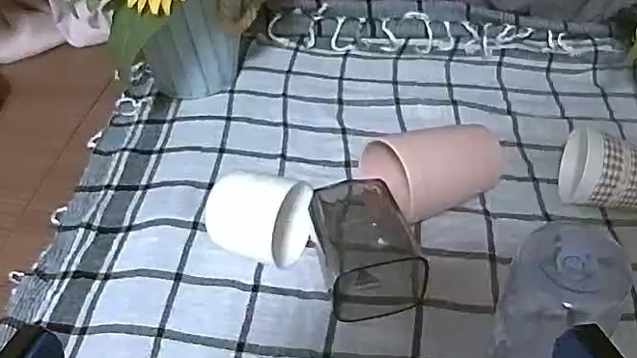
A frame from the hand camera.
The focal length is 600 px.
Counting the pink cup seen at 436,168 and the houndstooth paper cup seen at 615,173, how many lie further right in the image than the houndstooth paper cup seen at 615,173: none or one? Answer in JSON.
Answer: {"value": "none"}
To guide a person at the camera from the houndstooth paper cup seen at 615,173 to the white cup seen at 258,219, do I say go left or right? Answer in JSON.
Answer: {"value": "left"}
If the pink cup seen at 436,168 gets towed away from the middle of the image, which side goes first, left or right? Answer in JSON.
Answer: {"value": "right"}
